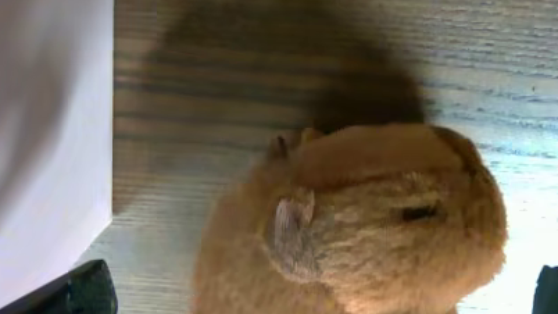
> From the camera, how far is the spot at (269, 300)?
11.4 cm
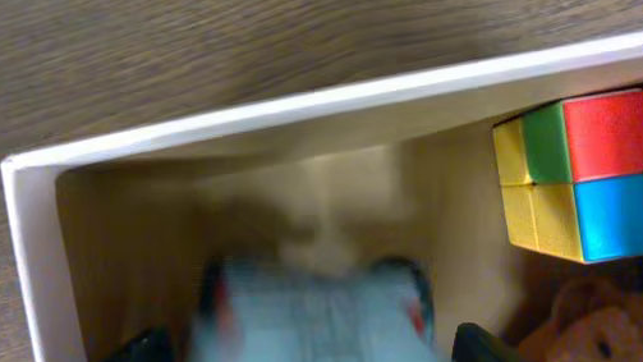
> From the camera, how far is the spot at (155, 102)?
17.6 cm
